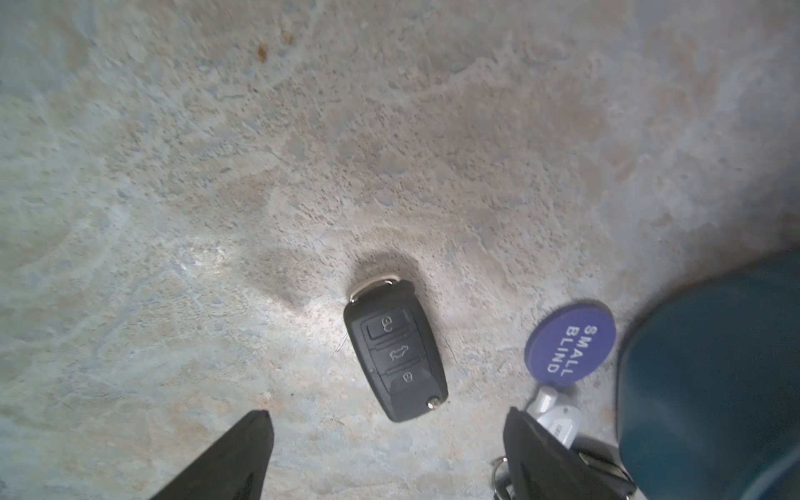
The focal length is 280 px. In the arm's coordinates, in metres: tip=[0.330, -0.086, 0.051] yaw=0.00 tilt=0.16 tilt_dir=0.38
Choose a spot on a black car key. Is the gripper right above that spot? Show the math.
Black car key: at (390, 332)
Where the gripper would land: (382, 368)
Offset right in the image ≈ 0.003 m
Offset up in the image ≈ 0.016 m
Image right, in the arm's axes = (cos(yaw), sin(yaw)) = (cos(0.00), sin(0.00)) = (1.000, 0.000)
Image up, in the arm's axes = (-sin(yaw), cos(yaw)) = (0.000, 1.000)
Move = offset right × image right + offset up × image up = 0.003 × (1.000, 0.000) + 0.016 × (0.000, 1.000) = (0.003, 0.016) m
New position = tip + move = (0.330, -0.086) + (0.003, 0.016) = (0.333, -0.070) m
Distance to move = √(0.003² + 0.016²) = 0.016 m
Lined up (within 0.02 m)? 0.016 < 0.02, so yes
